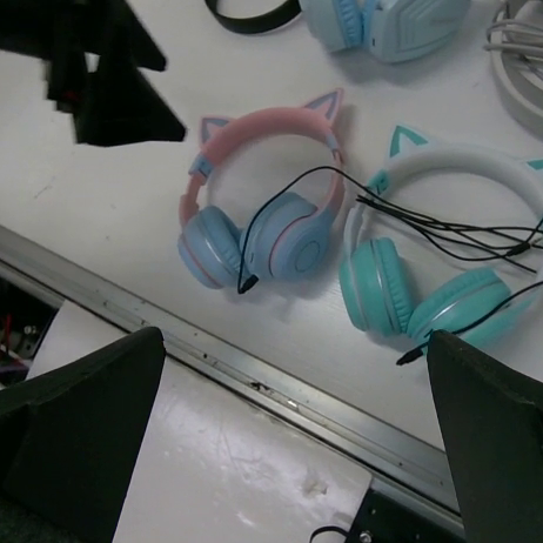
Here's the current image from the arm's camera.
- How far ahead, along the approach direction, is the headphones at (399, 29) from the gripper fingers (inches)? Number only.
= 14.7
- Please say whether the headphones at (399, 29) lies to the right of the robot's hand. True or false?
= true
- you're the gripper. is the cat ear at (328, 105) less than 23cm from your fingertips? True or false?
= false
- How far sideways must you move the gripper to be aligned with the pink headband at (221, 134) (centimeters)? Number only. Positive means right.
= -9.7
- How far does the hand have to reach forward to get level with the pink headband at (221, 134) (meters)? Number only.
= 0.371
